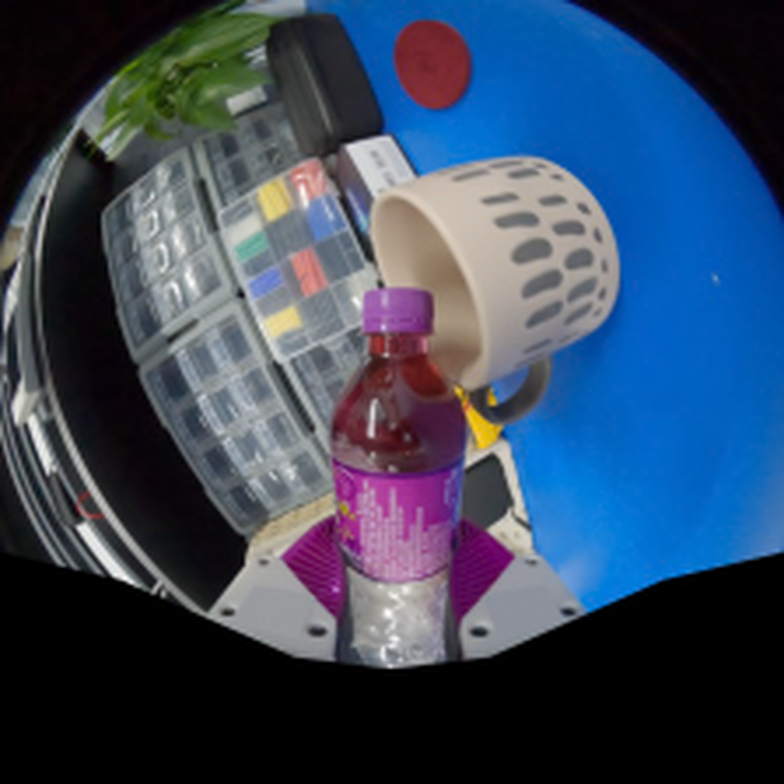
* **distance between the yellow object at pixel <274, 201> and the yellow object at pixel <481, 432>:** 33 cm.
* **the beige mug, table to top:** 9 cm.
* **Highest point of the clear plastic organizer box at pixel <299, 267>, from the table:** 18 cm.
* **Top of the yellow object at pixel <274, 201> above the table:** 13 cm.
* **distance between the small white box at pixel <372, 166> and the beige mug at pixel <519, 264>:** 20 cm.
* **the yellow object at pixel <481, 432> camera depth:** 31 cm.
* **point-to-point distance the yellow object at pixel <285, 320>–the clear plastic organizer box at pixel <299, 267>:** 6 cm.
